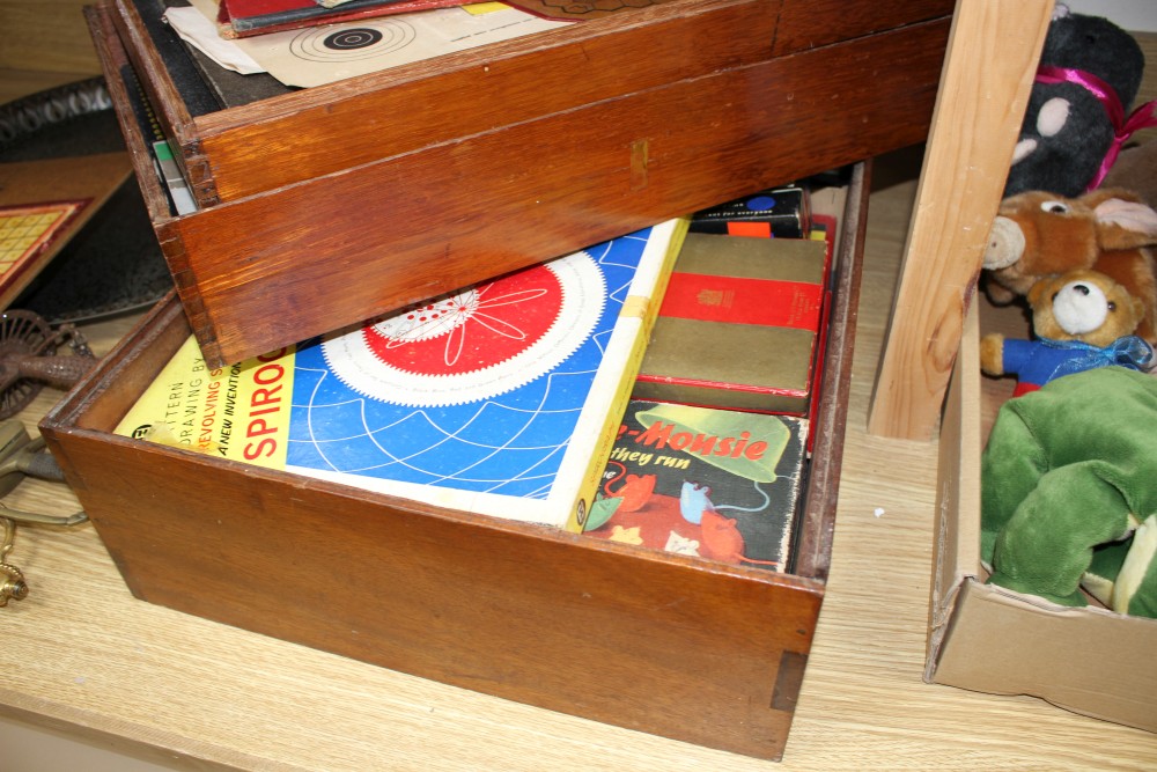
Determine the physical width of the cardboard box located at x=738, y=325.
Answer: About 0.13 m
Determine the physical width of the wooden box located at x=469, y=565.
Answer: About 0.44 m
how long the board game box located at x=446, y=391 in real life
Answer: About 0.34 m
the depth at the board game box located at x=446, y=391?
Answer: About 0.89 m
What's the straight distance from the wooden box located at x=469, y=565 over to the cardboard box located at x=738, y=325?
Answer: About 0.29 m
